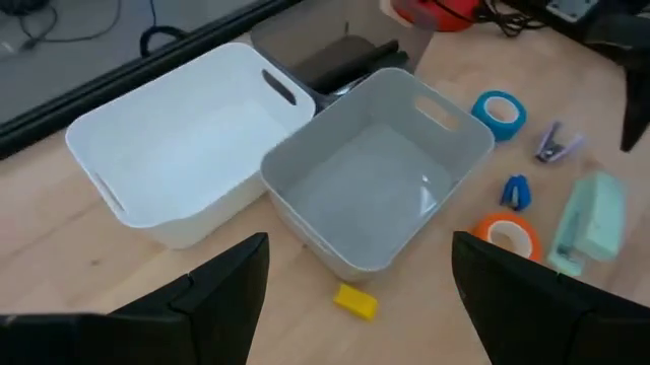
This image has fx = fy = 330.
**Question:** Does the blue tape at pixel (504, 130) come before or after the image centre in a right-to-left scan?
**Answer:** before

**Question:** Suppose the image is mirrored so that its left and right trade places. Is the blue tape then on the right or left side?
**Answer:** left

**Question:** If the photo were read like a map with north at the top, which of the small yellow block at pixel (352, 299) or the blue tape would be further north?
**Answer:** the blue tape

